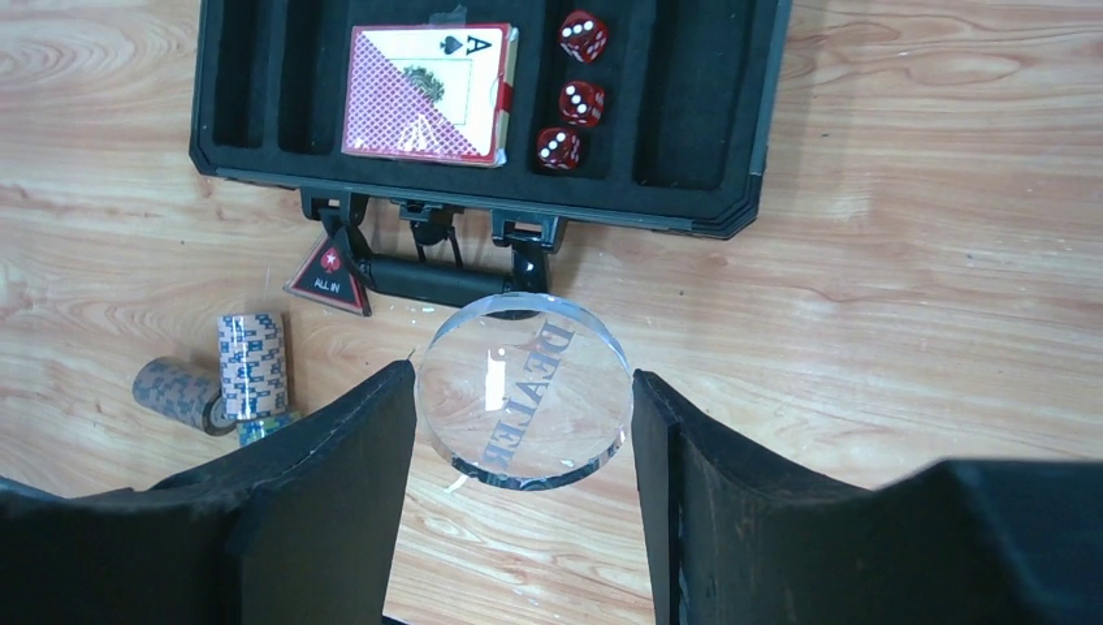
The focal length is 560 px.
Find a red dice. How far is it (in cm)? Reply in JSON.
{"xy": [557, 142], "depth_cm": 26.9}
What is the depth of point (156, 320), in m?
0.43
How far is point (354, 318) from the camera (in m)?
0.37
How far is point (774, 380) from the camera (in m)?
0.29
